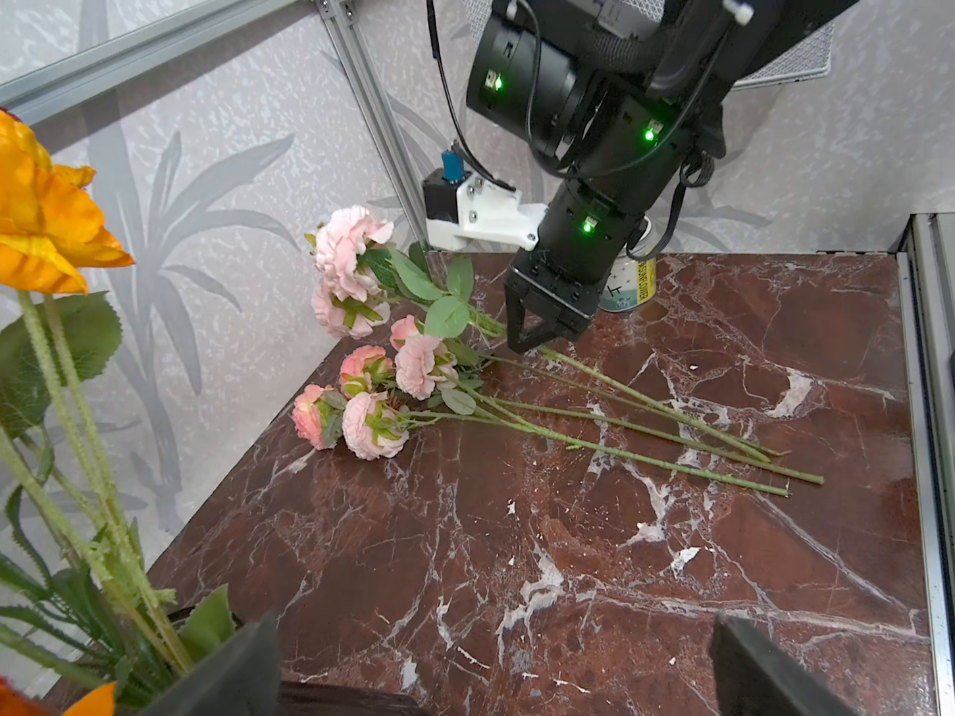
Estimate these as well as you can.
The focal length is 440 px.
Q: Would a move to the left bring the gripper in line with the stem at [513, 404]? Write 1 for yes and 0 for no.
A: 0
Q: How far ahead of the fingertips, along the gripper's axis, is the stem at [513, 404]? Reply in plain English.
A: That'd be 39.6cm.
